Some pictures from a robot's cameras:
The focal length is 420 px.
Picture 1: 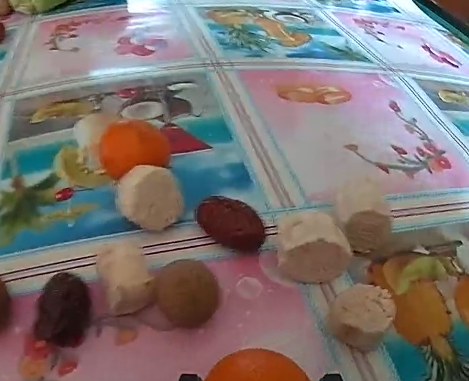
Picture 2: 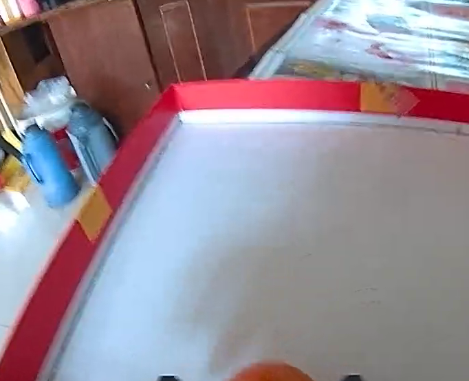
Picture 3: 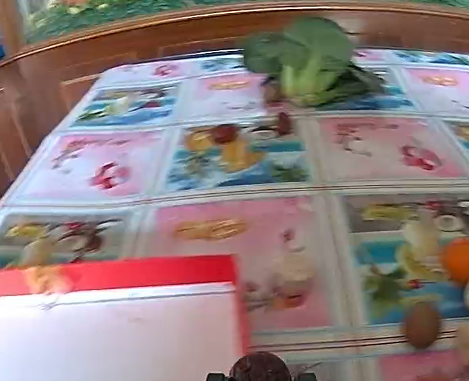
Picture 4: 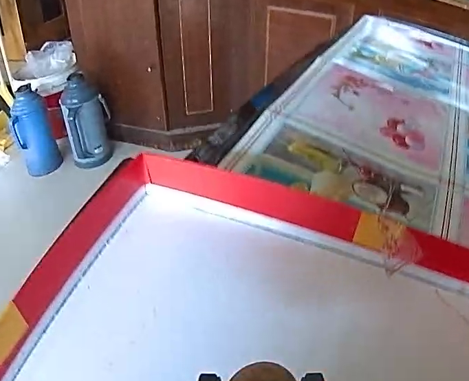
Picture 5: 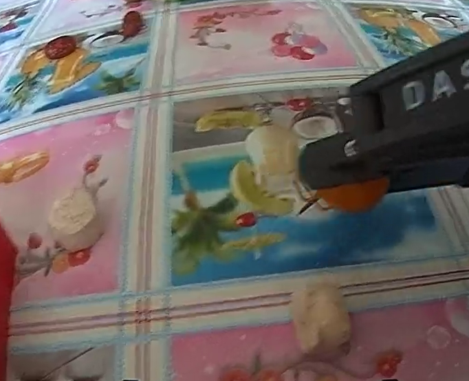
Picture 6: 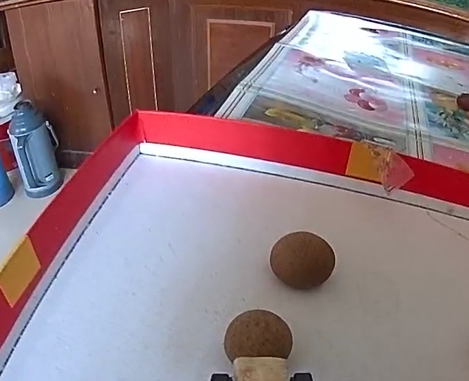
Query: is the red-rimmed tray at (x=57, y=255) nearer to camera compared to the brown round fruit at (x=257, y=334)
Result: No
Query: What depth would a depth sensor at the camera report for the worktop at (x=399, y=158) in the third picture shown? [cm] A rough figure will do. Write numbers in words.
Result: Thirty-seven centimetres
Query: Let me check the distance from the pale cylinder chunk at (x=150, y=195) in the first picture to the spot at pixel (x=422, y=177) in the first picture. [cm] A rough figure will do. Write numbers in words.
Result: Fifteen centimetres
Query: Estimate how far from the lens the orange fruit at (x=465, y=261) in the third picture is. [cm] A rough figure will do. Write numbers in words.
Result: Twenty-three centimetres
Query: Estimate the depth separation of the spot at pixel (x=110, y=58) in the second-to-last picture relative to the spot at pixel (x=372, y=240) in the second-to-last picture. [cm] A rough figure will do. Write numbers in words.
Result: Thirteen centimetres
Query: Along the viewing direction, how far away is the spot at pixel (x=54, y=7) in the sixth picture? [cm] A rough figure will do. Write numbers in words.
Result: One hundred twenty-five centimetres
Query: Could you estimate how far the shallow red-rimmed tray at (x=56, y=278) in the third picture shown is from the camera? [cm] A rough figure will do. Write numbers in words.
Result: Twenty-four centimetres
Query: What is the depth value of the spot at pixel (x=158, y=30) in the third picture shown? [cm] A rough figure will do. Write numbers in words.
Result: One hundred twenty-four centimetres
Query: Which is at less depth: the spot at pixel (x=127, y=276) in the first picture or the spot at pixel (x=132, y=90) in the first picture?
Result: The spot at pixel (x=127, y=276) in the first picture
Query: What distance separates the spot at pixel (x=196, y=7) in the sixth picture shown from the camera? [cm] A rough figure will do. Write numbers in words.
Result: One hundred thirty-three centimetres
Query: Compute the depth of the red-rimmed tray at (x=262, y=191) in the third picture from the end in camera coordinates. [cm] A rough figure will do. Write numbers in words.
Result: Twenty-two centimetres
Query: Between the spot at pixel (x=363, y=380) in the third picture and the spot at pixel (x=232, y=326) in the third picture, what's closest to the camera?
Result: The spot at pixel (x=363, y=380) in the third picture
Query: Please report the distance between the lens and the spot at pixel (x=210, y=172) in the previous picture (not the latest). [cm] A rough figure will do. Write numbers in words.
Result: Twenty-one centimetres
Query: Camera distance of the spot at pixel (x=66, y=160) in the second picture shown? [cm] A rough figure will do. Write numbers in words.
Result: One hundred sixty-six centimetres
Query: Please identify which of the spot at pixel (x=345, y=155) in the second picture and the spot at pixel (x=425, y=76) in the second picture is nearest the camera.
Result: The spot at pixel (x=345, y=155) in the second picture
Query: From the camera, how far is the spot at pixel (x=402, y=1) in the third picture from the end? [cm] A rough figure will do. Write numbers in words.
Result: One hundred ten centimetres
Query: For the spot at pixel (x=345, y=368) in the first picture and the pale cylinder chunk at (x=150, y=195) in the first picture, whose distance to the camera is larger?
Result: The pale cylinder chunk at (x=150, y=195) in the first picture
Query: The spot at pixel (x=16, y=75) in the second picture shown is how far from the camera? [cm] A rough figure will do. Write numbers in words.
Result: One hundred seventy-eight centimetres
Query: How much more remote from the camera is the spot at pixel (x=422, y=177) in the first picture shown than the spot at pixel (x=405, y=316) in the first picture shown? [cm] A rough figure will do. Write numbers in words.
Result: Seven centimetres
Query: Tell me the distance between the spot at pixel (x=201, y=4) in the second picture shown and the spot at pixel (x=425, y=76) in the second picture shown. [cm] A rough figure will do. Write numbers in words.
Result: One hundred twenty-four centimetres
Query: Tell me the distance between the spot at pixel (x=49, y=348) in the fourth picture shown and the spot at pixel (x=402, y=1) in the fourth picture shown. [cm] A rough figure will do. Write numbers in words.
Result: One hundred twenty-six centimetres
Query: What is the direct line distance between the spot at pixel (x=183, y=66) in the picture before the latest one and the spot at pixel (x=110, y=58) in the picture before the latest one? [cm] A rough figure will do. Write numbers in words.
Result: Seven centimetres
